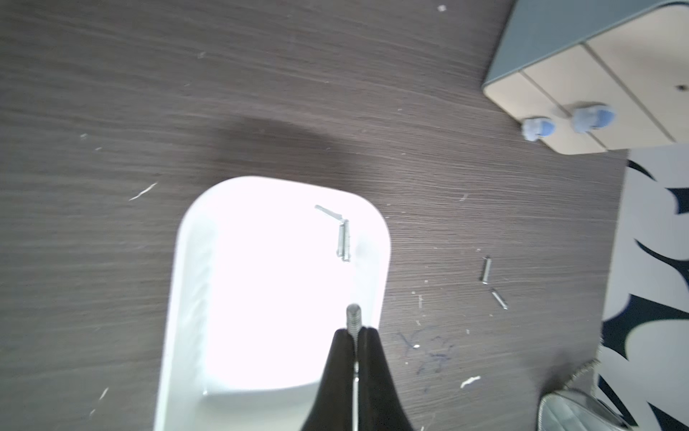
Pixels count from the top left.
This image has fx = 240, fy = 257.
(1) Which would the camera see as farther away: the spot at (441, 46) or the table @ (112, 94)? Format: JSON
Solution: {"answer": "spot at (441, 46)"}
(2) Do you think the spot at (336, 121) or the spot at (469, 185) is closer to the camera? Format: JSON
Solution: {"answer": "spot at (336, 121)"}
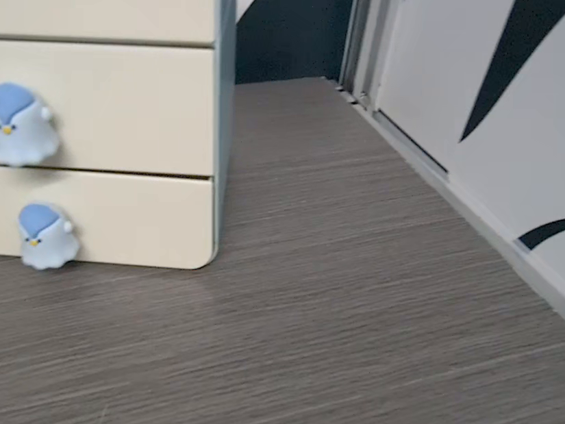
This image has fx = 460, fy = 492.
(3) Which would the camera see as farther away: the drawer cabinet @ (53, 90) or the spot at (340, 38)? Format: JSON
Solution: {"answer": "spot at (340, 38)"}
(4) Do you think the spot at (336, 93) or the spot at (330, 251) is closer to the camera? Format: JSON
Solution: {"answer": "spot at (330, 251)"}
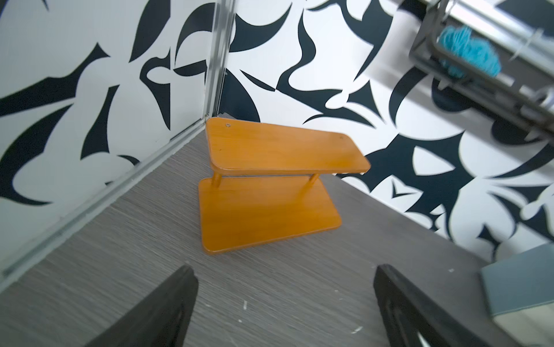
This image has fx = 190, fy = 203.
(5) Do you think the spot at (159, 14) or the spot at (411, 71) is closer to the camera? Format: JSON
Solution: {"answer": "spot at (159, 14)"}
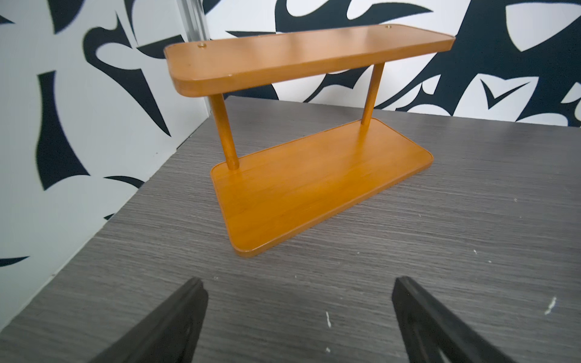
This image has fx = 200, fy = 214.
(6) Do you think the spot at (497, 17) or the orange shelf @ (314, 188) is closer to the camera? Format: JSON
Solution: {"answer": "orange shelf @ (314, 188)"}
